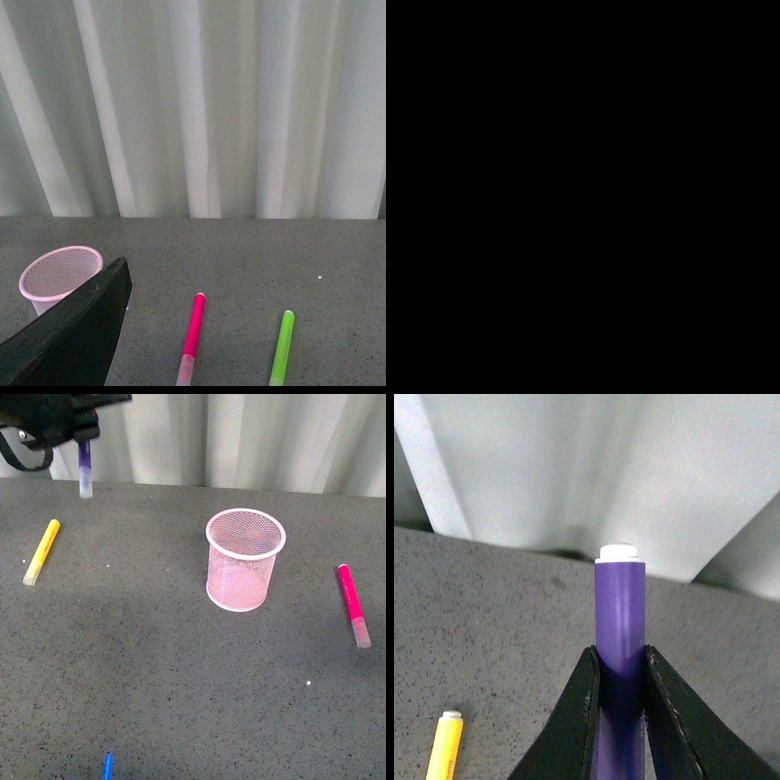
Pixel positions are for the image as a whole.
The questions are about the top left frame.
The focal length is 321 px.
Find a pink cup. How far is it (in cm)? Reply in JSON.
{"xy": [60, 274], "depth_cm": 41.6}
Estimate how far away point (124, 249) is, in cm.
57.2
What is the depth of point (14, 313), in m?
0.452
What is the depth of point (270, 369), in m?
0.370
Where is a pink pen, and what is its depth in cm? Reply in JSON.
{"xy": [191, 328], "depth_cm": 40.6}
